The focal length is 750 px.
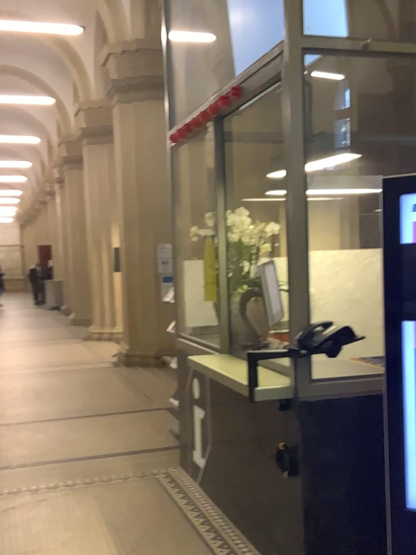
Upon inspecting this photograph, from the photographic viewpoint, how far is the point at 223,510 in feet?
14.7

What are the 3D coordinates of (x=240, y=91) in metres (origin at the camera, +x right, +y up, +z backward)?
(0.17, 0.95, -3.87)

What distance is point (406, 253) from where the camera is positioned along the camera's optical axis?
8.50 feet

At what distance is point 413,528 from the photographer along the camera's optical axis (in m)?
2.57

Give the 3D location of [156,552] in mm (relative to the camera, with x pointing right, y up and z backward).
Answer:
(-270, -1450, -3922)

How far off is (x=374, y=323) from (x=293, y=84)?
113 cm

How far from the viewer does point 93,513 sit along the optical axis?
4524mm

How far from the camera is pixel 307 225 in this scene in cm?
332

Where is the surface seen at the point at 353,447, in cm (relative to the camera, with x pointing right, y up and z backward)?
(67, -78, -339)

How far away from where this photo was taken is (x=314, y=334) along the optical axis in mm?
3273

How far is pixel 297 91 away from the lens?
3.32m

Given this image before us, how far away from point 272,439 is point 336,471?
432 mm

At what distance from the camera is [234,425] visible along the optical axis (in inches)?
168

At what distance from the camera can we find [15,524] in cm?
439
